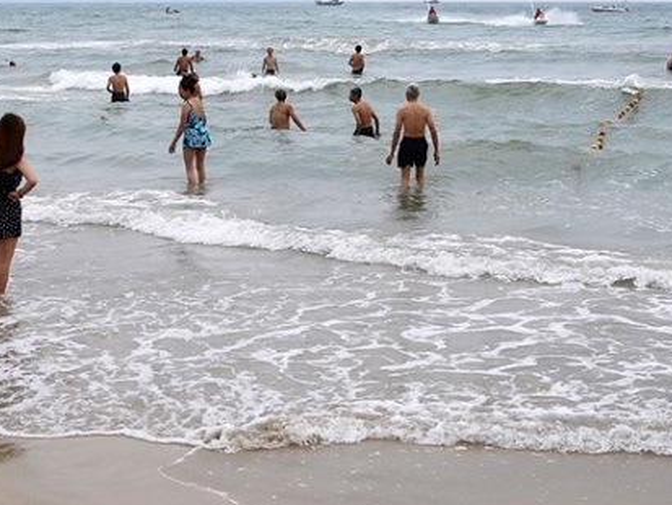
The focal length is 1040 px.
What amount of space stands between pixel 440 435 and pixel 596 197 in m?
7.98

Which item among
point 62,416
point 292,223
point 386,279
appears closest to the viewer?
point 62,416

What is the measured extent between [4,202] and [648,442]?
4.59 m

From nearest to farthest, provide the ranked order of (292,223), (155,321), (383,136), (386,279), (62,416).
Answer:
(62,416)
(155,321)
(386,279)
(292,223)
(383,136)

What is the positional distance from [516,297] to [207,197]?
209 inches

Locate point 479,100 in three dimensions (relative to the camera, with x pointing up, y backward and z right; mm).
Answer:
(3496, -24064, 3285)

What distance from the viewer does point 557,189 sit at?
43.1 feet

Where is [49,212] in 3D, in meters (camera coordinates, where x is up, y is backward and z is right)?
(0.43, -11.16, -3.10)

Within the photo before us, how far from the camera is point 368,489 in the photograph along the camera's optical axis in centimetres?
458

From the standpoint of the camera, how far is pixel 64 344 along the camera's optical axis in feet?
21.8

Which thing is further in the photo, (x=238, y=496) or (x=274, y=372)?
(x=274, y=372)

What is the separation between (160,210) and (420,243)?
316cm

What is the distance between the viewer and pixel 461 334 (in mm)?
7003

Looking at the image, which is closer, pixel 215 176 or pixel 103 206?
pixel 103 206

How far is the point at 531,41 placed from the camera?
4648cm

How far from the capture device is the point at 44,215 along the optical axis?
11064 millimetres

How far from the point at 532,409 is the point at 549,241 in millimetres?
4547

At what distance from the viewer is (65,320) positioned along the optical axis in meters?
7.20

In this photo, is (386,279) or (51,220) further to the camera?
(51,220)

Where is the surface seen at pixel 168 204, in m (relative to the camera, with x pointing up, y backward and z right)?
(0.55, -11.83, -1.91)

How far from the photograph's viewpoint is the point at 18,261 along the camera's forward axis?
29.7ft

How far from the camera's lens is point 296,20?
77728 millimetres

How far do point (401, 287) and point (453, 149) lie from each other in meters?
7.71
